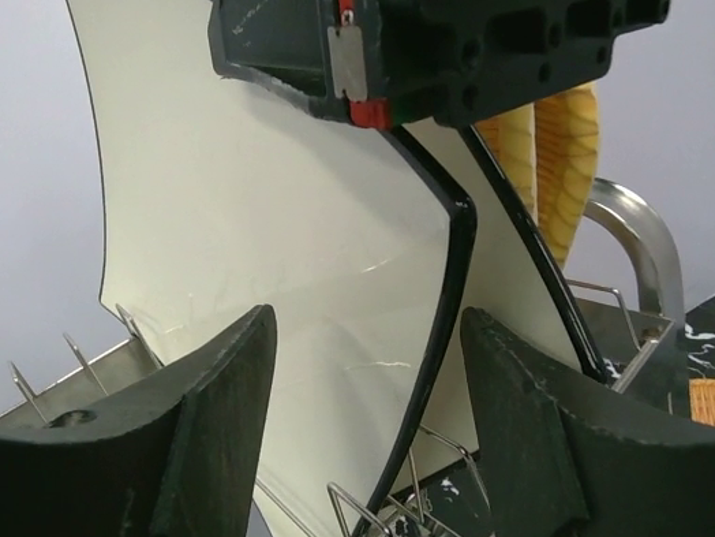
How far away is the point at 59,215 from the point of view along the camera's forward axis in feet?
1.303

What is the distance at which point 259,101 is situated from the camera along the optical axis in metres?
0.146

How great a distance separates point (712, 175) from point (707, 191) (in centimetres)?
2.2

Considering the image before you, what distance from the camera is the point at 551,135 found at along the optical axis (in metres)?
0.175

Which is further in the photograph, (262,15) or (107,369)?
(107,369)

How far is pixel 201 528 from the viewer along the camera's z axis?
0.086 m

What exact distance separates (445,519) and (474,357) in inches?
20.02

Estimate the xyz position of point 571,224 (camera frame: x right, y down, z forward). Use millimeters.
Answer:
(76, -16, 186)

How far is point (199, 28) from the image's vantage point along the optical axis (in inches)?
6.37

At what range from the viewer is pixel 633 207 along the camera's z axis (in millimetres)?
195

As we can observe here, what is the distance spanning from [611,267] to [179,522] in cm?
66.3

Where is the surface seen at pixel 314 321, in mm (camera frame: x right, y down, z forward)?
(-12, 16, 158)

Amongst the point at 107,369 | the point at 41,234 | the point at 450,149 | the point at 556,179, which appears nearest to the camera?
the point at 450,149

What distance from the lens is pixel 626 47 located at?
55.3 cm

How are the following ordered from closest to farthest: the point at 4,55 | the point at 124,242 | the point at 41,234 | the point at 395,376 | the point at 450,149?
1. the point at 450,149
2. the point at 395,376
3. the point at 124,242
4. the point at 4,55
5. the point at 41,234

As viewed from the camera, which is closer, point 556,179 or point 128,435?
point 128,435

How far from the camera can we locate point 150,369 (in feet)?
1.090

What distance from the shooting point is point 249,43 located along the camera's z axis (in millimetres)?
128

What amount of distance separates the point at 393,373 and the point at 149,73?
0.469 feet

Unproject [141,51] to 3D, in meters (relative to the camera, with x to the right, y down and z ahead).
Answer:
(-0.079, -0.079, 0.195)

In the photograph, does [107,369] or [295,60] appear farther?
[107,369]

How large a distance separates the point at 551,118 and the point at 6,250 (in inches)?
15.26

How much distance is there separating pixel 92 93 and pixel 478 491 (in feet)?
1.775
